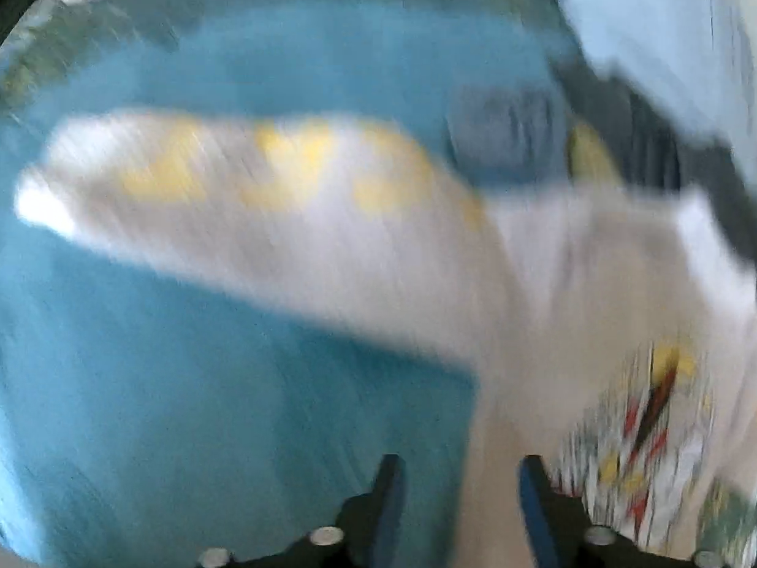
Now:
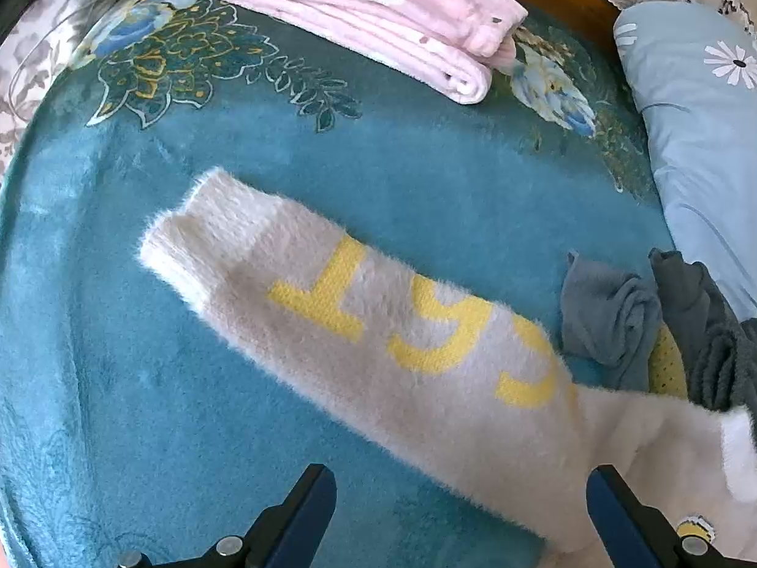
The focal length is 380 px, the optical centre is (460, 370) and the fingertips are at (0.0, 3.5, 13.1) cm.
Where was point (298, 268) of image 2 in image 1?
[141, 159]
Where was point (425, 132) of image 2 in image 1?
[277, 22]
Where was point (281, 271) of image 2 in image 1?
[127, 167]
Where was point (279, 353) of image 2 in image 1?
[130, 237]
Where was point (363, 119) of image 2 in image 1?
[207, 32]
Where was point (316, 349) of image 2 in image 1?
[162, 221]
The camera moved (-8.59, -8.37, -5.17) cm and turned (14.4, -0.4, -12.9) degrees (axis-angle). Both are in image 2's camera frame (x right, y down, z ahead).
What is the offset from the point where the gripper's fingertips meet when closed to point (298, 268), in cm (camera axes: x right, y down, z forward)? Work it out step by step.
Same point in image 1: (141, 159)
Lens distortion: too large to triangulate
Depth by eye ≈ 17.9 cm
Right of the camera ≈ -8.4 cm
Down from the camera ≈ -5.3 cm
From the fingertips = (right, down, depth) - fingertips = (-8.4, -5.3, 17.9) - (0.0, 3.5, 13.1) = (-8.4, -8.8, 4.8) cm
If I closed now, would that point be between the fingertips? no
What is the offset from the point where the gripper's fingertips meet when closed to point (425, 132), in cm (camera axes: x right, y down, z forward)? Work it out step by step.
Same point in image 1: (277, 22)
Lens distortion: too large to triangulate
Depth by eye ≈ 26.1 cm
Right of the camera ≈ -2.8 cm
Down from the camera ≈ -19.1 cm
From the fingertips = (right, down, depth) - fingertips = (-2.8, -19.1, 26.1) - (0.0, 3.5, 13.1) = (-2.8, -22.6, 13.0) cm
If I closed now, would that point be between the fingertips? no
